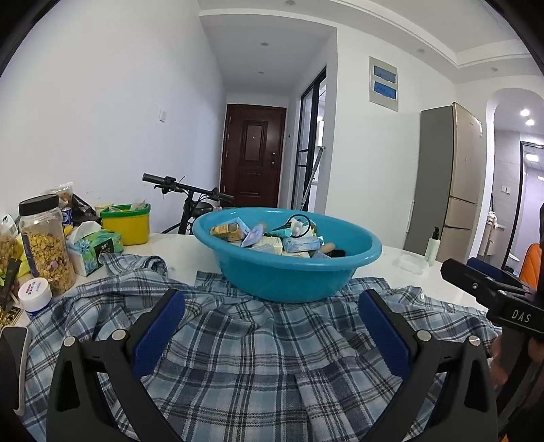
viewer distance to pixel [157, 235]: 0.5 meters
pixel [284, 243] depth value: 0.4 meters
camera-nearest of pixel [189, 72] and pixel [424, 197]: Pixel [189, 72]
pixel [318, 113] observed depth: 2.3 meters
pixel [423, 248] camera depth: 1.6 meters
